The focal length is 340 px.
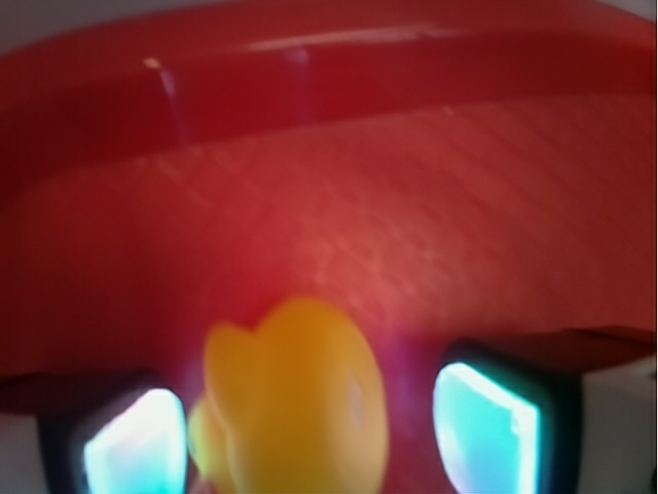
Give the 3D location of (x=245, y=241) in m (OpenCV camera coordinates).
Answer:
(-0.018, -0.003, 0.093)

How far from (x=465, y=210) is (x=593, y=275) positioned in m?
0.049

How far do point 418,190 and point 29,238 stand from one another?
0.110m

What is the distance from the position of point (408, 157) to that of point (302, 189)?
0.108 feet

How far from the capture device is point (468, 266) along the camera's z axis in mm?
98

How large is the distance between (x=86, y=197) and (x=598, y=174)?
0.157 m

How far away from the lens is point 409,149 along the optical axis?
0.100 metres

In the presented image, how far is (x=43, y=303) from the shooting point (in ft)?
0.286

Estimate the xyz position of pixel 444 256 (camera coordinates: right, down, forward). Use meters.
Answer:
(0.038, 0.001, 0.098)

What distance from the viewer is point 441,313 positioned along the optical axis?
0.095 m

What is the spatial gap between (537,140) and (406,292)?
6.5cm

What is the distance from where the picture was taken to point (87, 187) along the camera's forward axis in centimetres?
9.0

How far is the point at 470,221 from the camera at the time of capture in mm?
99

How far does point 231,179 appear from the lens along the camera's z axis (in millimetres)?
94

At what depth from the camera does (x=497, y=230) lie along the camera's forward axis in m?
0.100

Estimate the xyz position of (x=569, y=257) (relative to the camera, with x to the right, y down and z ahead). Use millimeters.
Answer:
(80, 2, 102)

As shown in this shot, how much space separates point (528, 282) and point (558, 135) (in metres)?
0.049

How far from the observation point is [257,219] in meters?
0.094
